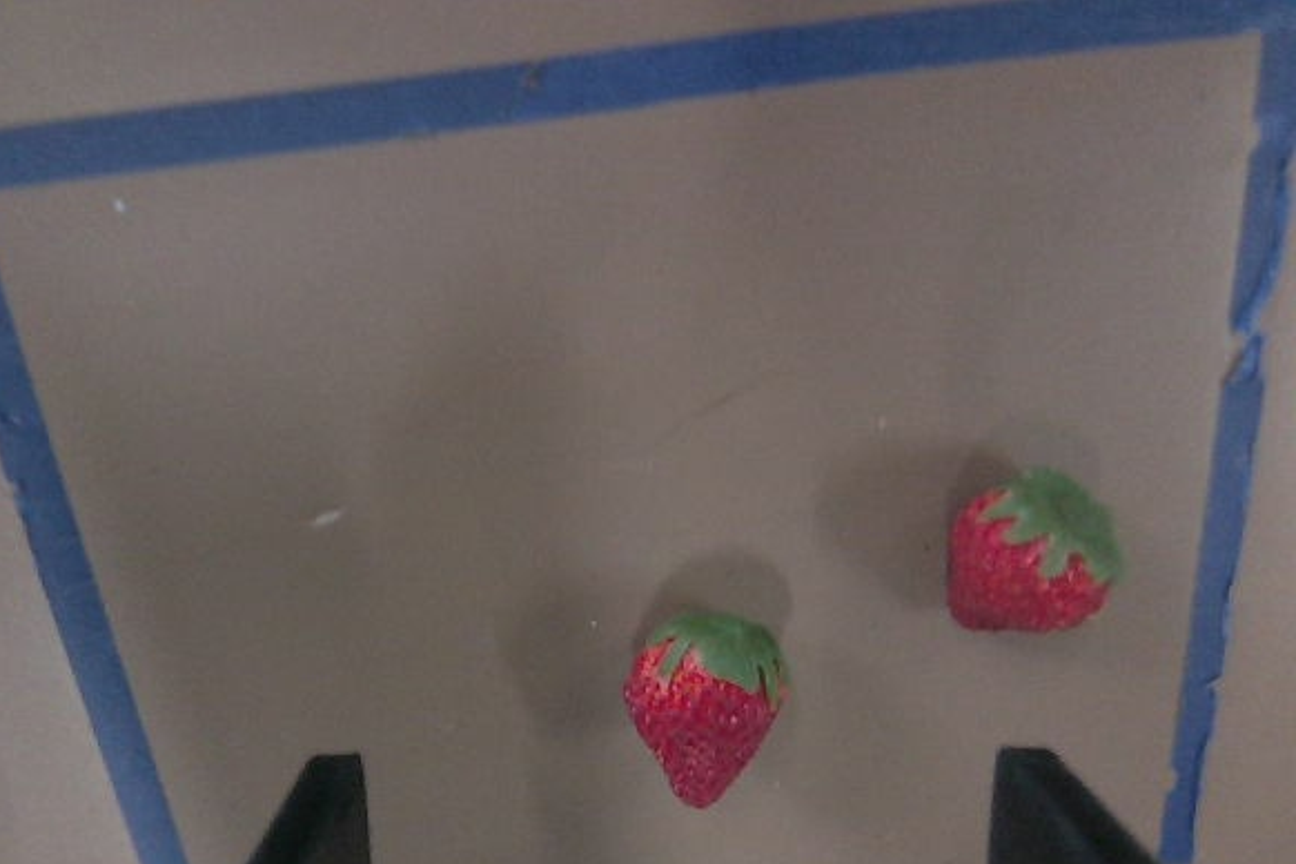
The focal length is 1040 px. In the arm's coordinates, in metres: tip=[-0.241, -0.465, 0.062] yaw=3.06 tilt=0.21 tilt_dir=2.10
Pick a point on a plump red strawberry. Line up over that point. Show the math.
Plump red strawberry: at (704, 689)
Where the gripper would land: (624, 603)
Gap right in the image ≈ 0.012 m
Gap up in the image ≈ -0.006 m
Image right, in the arm's axes = (cos(yaw), sin(yaw)) = (cos(3.06), sin(3.06)) = (-0.997, 0.082)
Image up, in the arm's axes = (-sin(yaw), cos(yaw)) = (-0.082, -0.997)
Move = gap right × image right + gap up × image up = 0.012 × (-0.997, 0.082) + (-0.006) × (-0.082, -0.997) = (-0.011, 0.007) m
Goal = tip + move = (-0.241, -0.465) + (-0.011, 0.007) = (-0.252, -0.458) m
Length of the move = √((-0.011)² + 0.007²) = 0.013 m
Lined up to begin with (within 0.02 m)? 0.013 < 0.02, so yes
